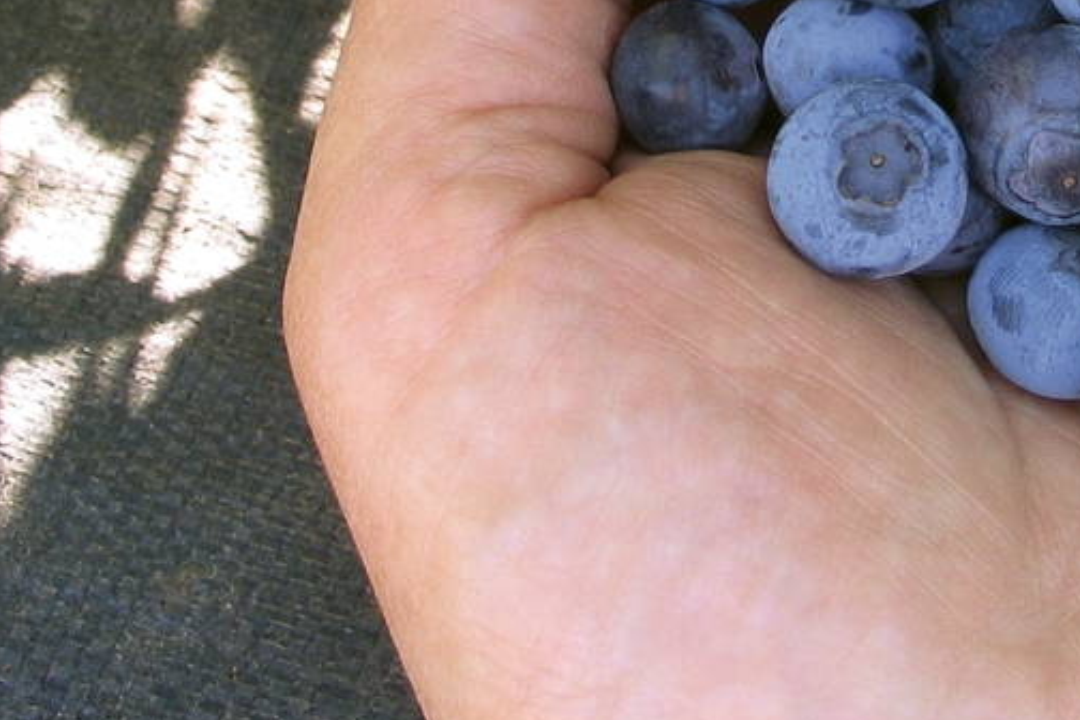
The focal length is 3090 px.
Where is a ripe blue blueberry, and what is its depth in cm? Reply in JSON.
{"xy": [868, 181], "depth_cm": 25.1}
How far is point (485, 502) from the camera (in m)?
0.259
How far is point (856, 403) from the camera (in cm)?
26.2
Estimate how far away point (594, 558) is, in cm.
25.7
